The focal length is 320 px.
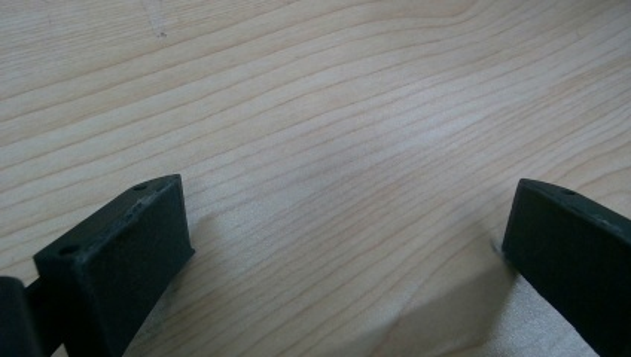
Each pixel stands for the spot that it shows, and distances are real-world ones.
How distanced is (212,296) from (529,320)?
3.57 inches

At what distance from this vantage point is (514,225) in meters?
0.08

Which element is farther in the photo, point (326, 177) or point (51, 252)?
point (326, 177)

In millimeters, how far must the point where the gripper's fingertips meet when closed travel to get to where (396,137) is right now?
29

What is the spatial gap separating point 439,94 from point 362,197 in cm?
5.2

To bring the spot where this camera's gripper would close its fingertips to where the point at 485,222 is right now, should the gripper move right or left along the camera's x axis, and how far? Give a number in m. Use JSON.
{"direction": "right", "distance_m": 0.045}

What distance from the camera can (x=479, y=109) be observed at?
0.12 m

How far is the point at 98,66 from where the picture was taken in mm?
124

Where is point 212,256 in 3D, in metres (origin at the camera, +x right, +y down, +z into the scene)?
(-0.031, 0.023, 0.097)

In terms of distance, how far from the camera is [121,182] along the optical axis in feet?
0.35

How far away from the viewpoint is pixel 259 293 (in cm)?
9.3

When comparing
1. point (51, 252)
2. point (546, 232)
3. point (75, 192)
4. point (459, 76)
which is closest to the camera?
point (51, 252)

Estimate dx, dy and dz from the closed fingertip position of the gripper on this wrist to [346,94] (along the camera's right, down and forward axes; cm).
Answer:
(0.2, -3.9, 0.7)

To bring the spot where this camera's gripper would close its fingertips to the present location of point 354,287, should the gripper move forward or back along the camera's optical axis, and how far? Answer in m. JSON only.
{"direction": "back", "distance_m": 0.020}

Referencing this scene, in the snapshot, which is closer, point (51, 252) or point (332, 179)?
point (51, 252)

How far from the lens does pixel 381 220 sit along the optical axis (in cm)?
10.2

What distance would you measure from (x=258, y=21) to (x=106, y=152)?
0.08 metres

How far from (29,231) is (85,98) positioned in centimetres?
5.0

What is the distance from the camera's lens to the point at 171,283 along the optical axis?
0.09 metres

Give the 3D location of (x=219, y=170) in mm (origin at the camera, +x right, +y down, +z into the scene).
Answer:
(-32, -3, 108)

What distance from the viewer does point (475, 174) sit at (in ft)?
0.36

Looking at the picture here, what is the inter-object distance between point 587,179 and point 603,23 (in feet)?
0.26

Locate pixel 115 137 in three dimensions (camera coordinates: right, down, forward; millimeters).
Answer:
(-70, -14, 112)

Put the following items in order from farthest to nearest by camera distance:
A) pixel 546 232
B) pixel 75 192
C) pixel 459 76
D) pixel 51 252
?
pixel 459 76, pixel 75 192, pixel 546 232, pixel 51 252

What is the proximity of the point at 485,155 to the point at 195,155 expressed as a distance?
0.327 ft

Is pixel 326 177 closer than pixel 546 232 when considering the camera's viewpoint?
No

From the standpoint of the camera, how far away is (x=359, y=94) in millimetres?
121
